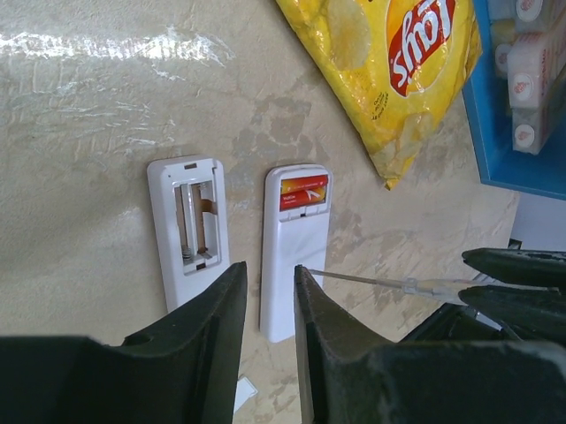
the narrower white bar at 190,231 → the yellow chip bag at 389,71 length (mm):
186
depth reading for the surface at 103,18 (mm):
149
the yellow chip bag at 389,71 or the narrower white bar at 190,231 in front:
narrower white bar
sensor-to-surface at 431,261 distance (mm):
453
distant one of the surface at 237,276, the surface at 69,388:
surface at 237,276
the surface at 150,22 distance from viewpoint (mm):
162
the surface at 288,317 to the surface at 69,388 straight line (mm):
245
